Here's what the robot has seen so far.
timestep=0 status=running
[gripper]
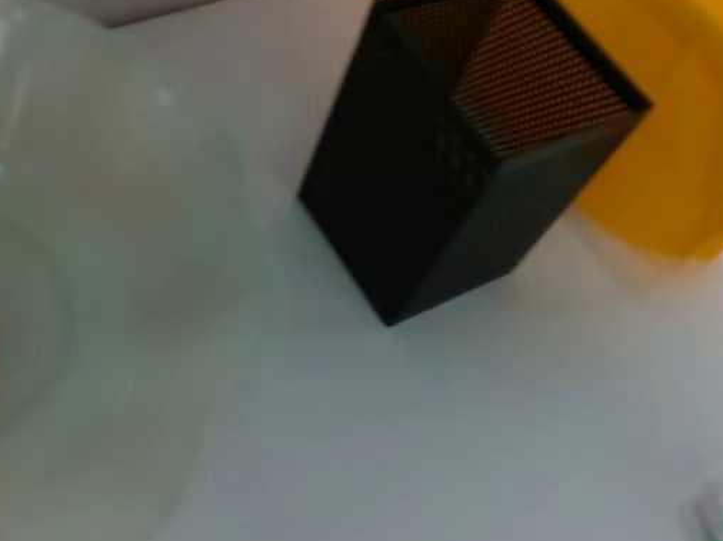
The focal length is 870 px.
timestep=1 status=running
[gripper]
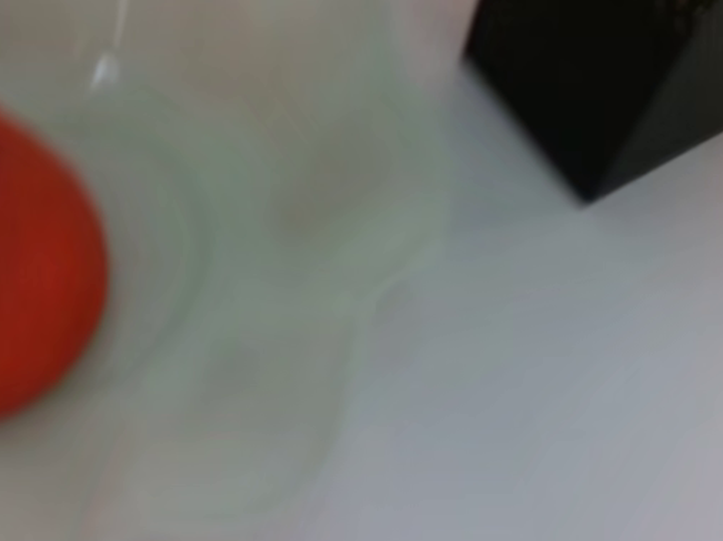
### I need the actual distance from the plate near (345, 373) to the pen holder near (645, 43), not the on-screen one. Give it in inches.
4.7in

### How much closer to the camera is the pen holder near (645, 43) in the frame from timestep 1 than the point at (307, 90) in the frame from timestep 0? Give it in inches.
7.1in

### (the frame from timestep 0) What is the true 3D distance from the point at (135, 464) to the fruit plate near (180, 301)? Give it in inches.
2.2in

